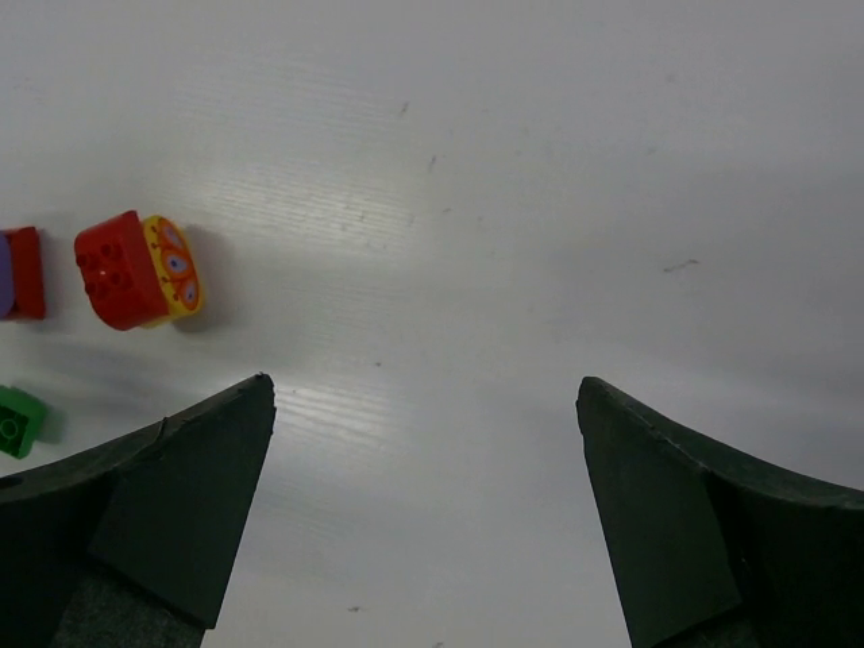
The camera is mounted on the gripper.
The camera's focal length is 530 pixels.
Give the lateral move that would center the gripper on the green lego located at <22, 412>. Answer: 26.9 cm left
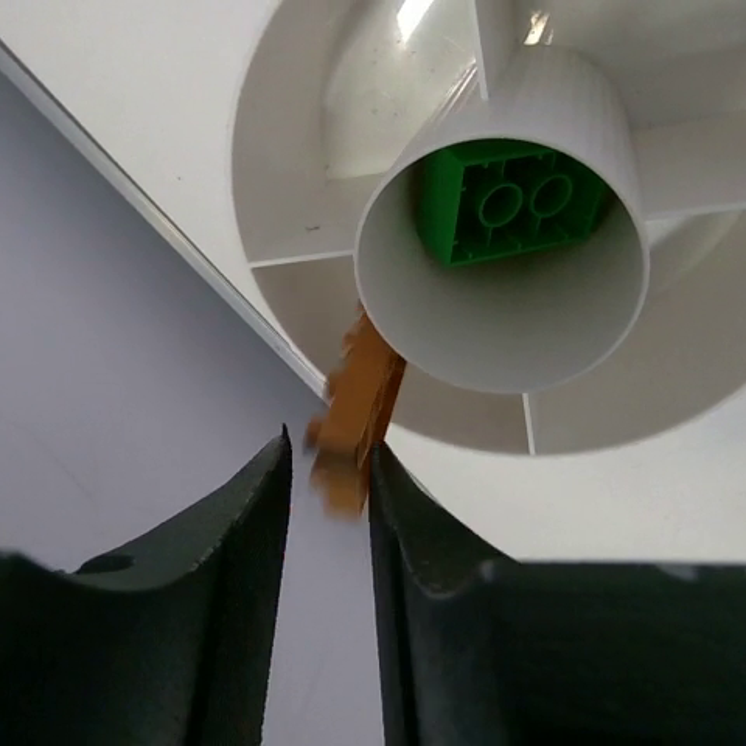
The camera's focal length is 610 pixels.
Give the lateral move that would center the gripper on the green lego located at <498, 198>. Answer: 4.6 cm right
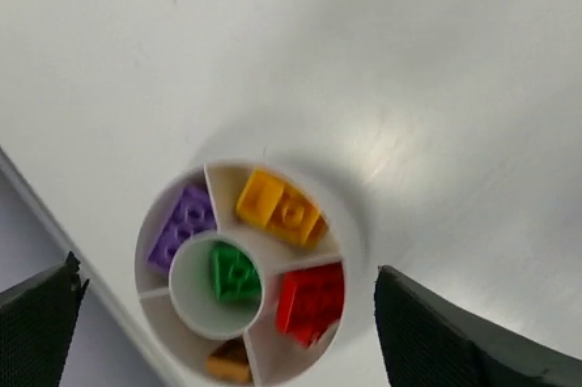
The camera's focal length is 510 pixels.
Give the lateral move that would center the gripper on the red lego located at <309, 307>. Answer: 4.5 cm right
